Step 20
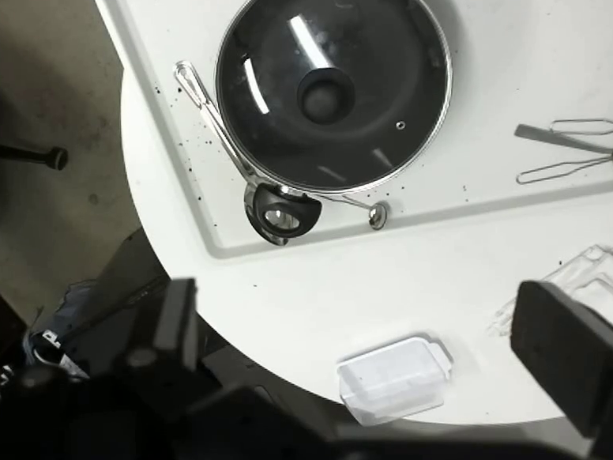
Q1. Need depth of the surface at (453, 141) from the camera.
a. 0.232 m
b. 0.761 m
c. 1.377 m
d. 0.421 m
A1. b

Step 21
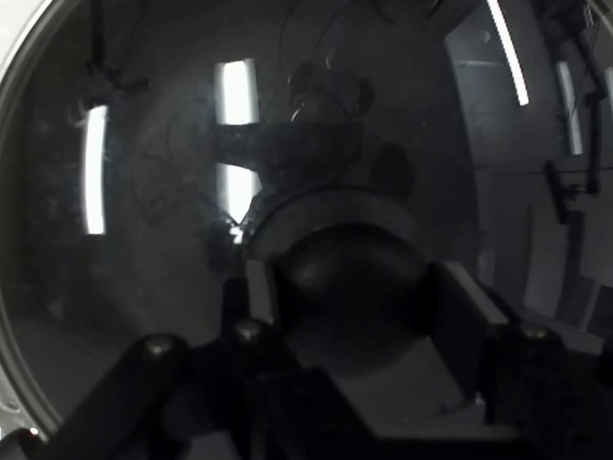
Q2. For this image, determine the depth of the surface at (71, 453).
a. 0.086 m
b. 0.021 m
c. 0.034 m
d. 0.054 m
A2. a

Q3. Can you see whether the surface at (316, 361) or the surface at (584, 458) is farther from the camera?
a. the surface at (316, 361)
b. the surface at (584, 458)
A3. a

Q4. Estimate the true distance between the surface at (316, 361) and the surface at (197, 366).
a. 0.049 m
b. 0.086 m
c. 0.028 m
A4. a

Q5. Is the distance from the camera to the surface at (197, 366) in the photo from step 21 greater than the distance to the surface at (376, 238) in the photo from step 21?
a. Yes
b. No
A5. b

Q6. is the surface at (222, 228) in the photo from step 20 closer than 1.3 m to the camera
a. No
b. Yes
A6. b

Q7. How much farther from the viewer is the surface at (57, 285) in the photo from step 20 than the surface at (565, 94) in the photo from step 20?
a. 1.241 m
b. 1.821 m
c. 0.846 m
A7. a

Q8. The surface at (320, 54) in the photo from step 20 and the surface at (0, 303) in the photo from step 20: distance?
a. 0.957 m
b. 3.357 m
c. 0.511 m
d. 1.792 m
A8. d

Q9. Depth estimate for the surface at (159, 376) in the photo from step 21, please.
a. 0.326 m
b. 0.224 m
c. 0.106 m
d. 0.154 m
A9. c

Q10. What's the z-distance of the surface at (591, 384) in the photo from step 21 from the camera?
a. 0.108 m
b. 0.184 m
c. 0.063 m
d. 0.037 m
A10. a

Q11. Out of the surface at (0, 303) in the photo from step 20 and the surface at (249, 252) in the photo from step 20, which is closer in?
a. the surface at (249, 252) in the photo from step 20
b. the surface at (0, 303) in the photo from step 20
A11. a

